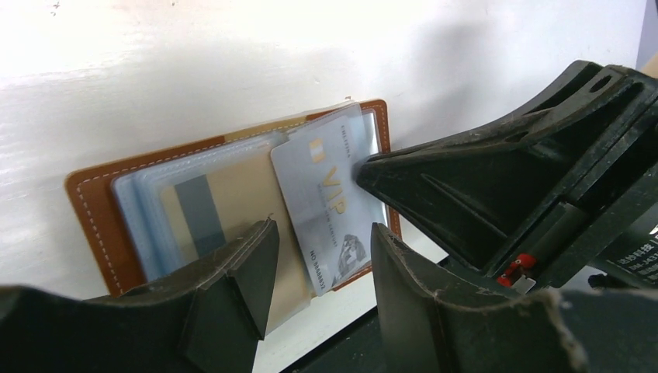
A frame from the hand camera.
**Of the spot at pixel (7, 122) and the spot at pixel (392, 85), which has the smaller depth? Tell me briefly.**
The spot at pixel (7, 122) is closest.

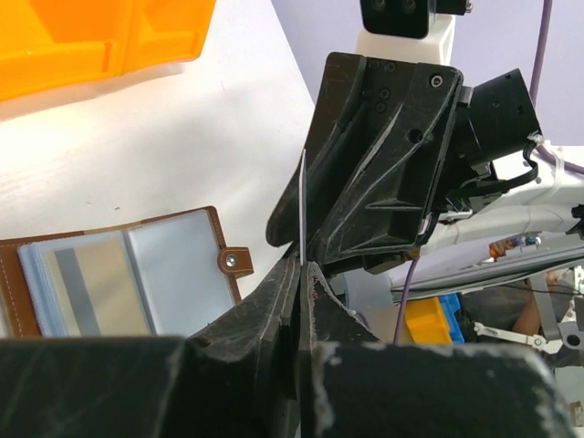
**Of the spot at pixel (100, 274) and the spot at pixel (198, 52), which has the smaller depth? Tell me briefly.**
The spot at pixel (100, 274) is closest.

